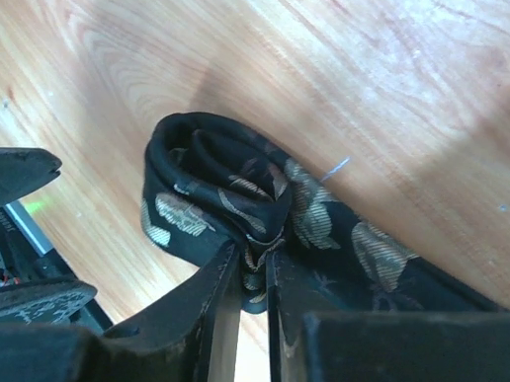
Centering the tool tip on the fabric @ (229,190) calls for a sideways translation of 0.7 centimeters to the left.
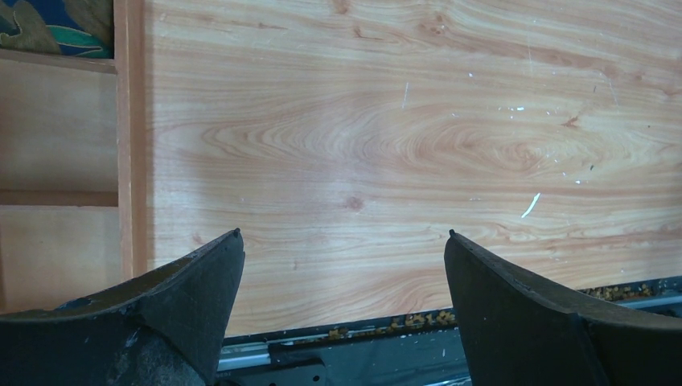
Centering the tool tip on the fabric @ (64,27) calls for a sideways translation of 13.5 centimeters to the left.
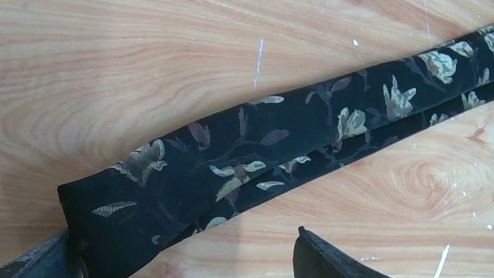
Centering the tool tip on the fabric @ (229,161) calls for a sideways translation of 1.6 centimeters to the right.
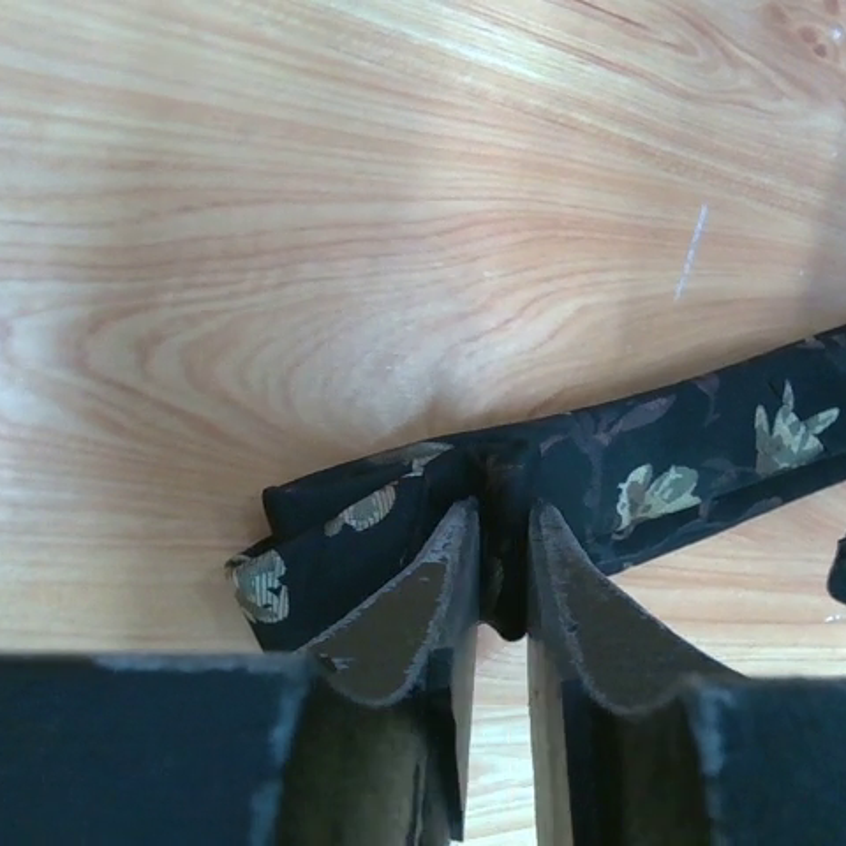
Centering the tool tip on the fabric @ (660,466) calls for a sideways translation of 3.5 centimeters to the right.
